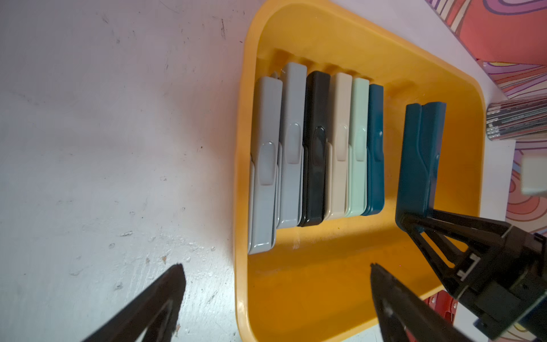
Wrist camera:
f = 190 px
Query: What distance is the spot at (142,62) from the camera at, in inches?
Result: It's 5.8 inches away.
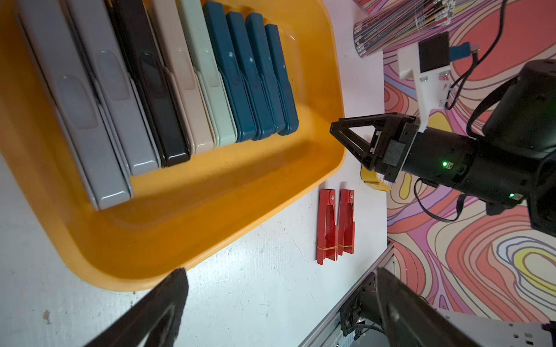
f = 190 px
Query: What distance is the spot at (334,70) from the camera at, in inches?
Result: It's 12.4 inches away.
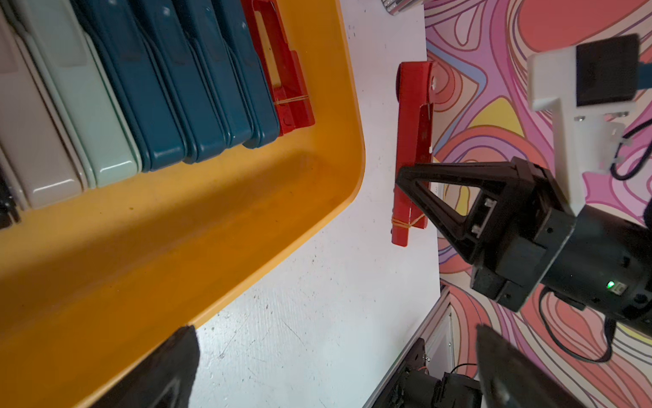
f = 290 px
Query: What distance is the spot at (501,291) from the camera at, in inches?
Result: It's 6.8 inches away.
